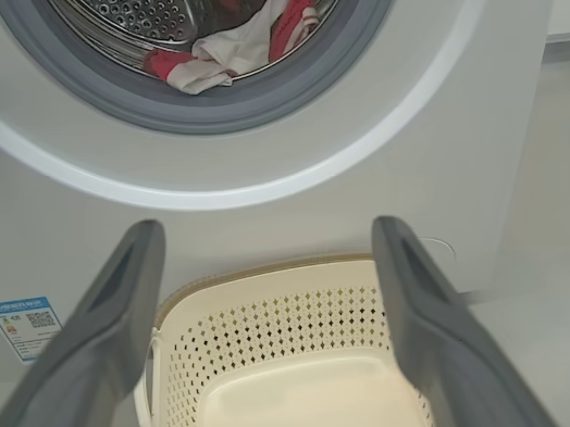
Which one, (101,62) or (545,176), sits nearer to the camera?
(101,62)

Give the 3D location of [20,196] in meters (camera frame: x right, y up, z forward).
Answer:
(-0.229, 0.013, 0.451)

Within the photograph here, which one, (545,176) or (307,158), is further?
(545,176)

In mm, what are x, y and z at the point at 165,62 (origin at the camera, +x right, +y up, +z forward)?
(-111, 139, 478)

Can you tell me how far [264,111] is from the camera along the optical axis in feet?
1.498

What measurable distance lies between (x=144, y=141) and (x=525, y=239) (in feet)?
1.789

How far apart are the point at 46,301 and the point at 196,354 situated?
161mm

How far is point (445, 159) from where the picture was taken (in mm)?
504

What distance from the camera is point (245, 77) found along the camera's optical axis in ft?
1.631

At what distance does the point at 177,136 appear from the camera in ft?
1.518

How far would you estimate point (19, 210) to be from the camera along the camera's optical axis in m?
0.460

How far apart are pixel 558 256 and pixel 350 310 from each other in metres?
0.325

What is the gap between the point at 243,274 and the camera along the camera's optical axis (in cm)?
54.4

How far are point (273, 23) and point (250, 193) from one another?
6.63 inches

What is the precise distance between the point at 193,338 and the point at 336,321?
0.495ft

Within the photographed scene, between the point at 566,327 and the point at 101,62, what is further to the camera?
the point at 566,327

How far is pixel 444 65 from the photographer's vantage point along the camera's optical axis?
17.46 inches

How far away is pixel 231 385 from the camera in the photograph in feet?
1.945

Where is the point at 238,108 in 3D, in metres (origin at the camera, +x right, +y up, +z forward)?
(-0.040, 0.090, 0.454)

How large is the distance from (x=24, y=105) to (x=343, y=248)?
1.082ft

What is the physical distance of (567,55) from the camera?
116.1 centimetres
